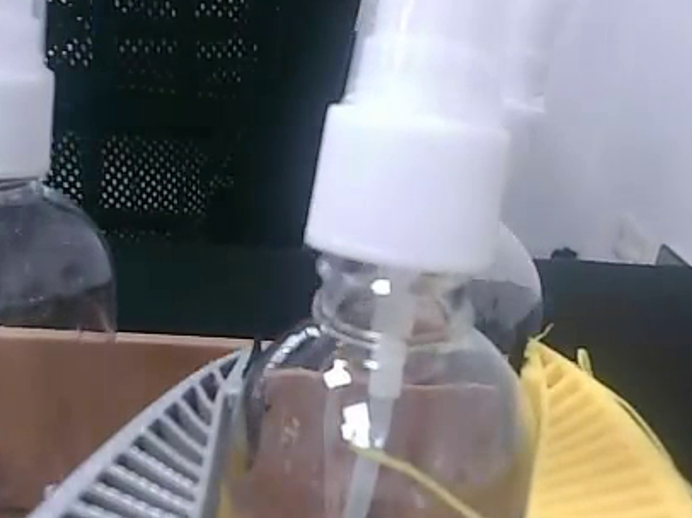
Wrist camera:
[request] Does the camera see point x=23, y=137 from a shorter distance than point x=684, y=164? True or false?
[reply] True
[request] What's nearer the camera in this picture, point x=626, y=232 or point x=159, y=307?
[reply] Point x=159, y=307
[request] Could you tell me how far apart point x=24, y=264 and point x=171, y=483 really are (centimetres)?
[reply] About 5.4 cm
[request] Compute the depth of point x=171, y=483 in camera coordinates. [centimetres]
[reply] About 9.4 cm
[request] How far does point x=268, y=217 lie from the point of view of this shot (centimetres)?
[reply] About 37.9 cm
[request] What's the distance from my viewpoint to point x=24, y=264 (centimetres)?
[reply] About 13.0 cm
